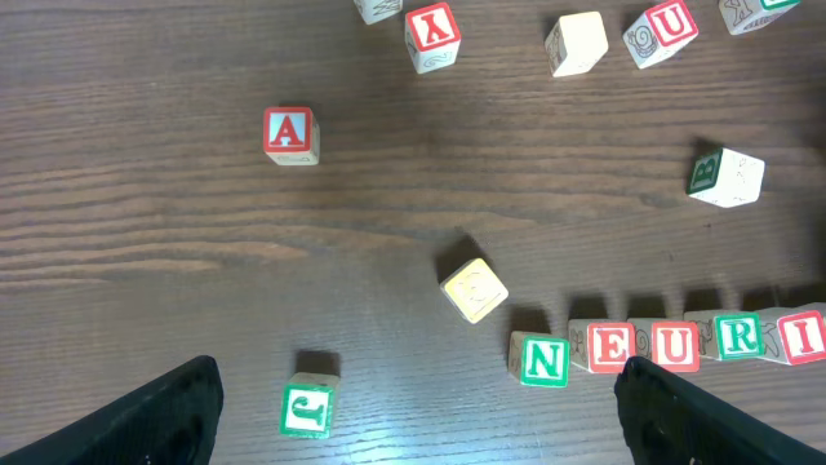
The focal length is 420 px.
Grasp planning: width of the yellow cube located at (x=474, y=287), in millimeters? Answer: around 32 mm
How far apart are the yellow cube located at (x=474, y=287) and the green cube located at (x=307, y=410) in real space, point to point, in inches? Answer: around 4.9 in
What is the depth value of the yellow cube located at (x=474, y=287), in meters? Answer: around 0.261 m
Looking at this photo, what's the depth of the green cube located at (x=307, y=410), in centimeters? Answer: around 24.8 cm
